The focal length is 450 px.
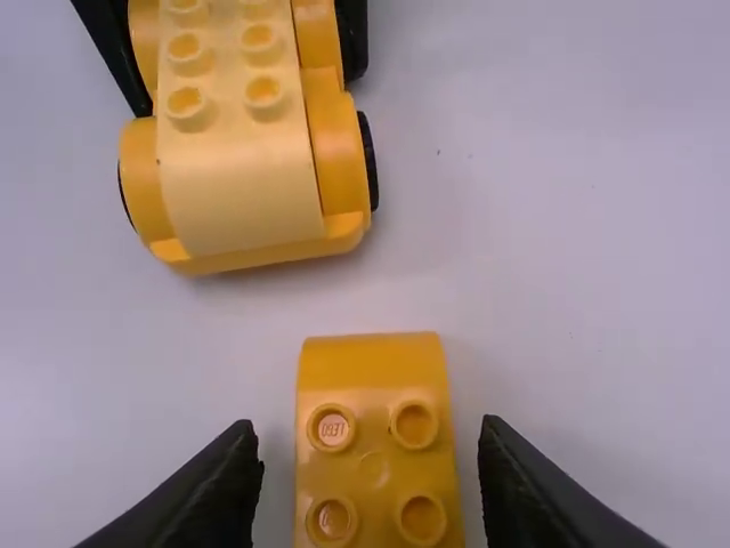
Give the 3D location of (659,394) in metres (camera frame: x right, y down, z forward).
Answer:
(0.072, 0.028, 0.109)

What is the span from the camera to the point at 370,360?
0.094 metres

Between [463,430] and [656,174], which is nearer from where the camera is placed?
[463,430]

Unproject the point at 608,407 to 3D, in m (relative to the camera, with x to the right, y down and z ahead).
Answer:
(0.059, 0.031, 0.108)

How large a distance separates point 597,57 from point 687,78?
1.13 inches

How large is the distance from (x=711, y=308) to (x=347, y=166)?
10.1cm

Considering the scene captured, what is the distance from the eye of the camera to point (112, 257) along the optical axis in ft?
0.425

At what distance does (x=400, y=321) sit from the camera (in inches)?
4.66

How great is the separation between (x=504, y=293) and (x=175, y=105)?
92 millimetres

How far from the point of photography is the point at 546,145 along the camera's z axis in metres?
0.137

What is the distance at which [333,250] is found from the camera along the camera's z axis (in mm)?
113

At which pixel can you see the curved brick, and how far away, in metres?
(374, 377), 0.091 metres

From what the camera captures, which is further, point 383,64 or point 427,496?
point 383,64

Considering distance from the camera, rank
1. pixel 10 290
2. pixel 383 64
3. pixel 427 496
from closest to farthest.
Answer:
pixel 427 496
pixel 10 290
pixel 383 64

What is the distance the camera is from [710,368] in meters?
0.110

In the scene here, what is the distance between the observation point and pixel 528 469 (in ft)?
0.225

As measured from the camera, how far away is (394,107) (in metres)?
0.145

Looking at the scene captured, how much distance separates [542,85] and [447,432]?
0.118 m
